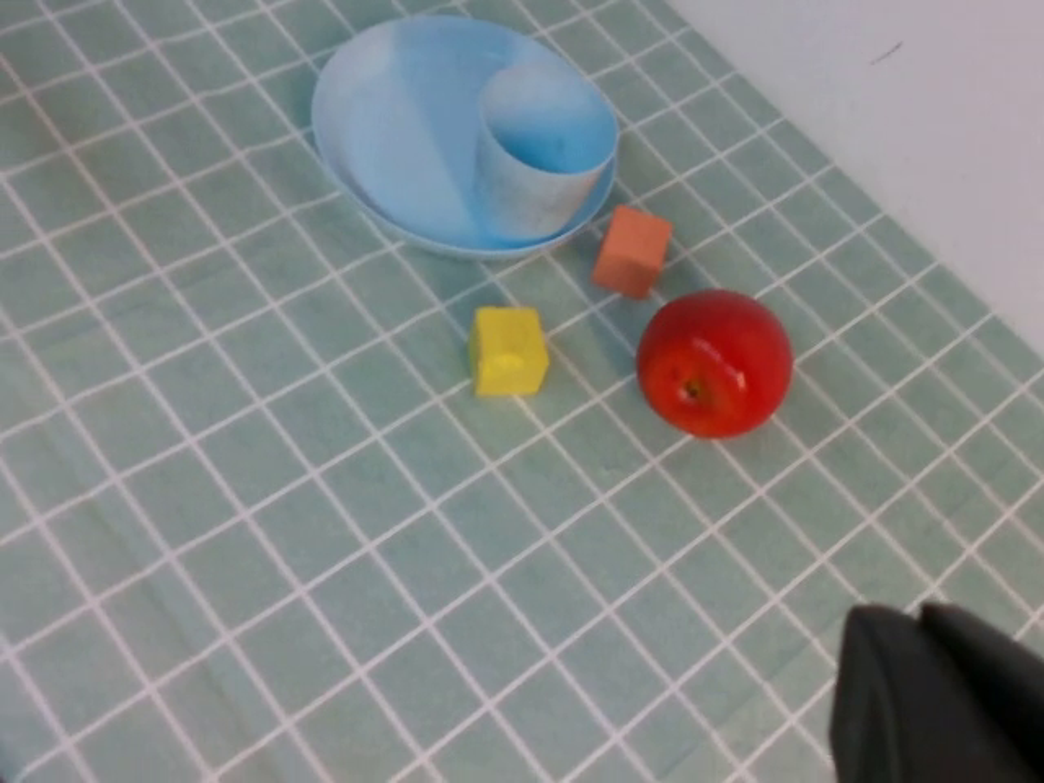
What does the cup seen at (537,147) measure across (metres)? Digits only.

0.078

I want to know how far the cup seen at (537,147) is from the plate seen at (390,116). (in metres) Digits only.

0.098

